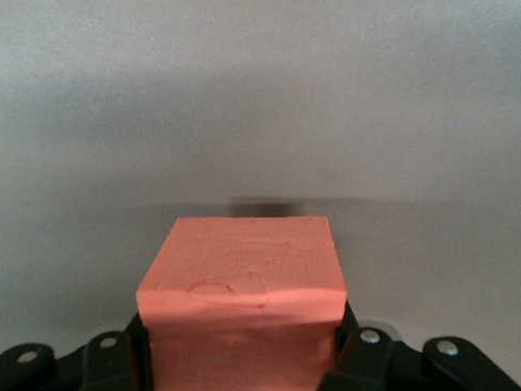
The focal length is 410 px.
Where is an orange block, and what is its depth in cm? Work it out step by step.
Position in the image: (242, 296)
Opposite edges: (139, 308), (343, 308)
Apparent span = 343 - 139 = 204 px
Real span ≈ 6.1 cm
Distance from the camera = focal length × real span / apparent span = 410 × 6.1 / 204 = 12.3 cm
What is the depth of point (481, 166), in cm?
18.9
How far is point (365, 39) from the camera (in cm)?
18.2
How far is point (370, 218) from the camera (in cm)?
20.0
